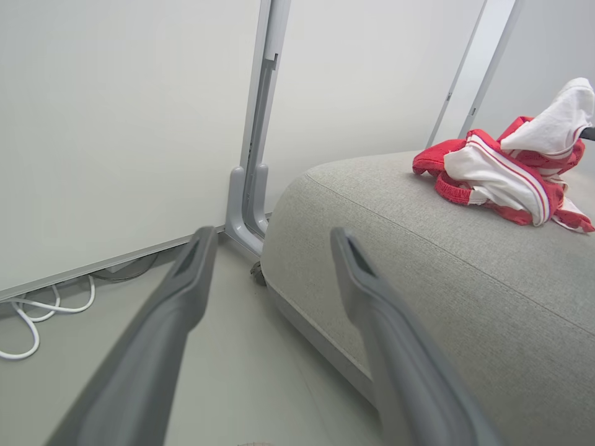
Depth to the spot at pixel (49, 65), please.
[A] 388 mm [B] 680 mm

A

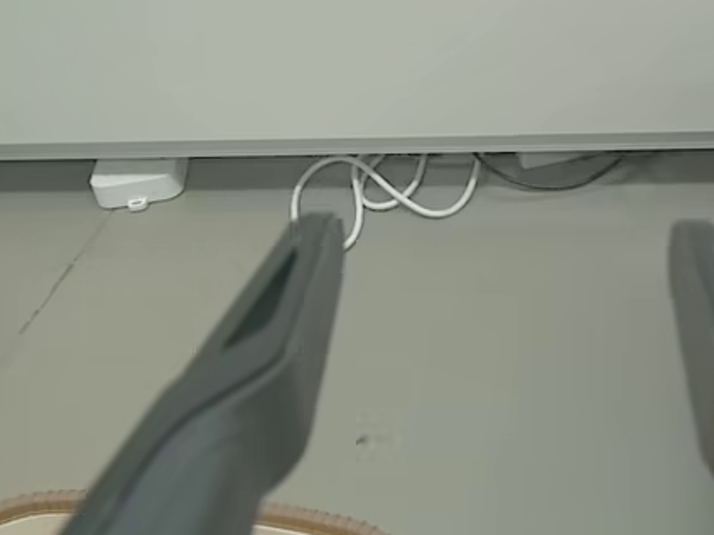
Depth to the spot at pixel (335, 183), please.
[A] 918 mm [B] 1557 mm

A

